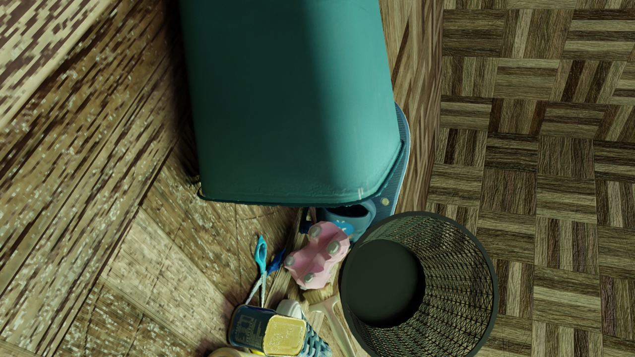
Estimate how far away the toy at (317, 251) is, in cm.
74.4
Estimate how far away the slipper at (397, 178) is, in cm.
85.6
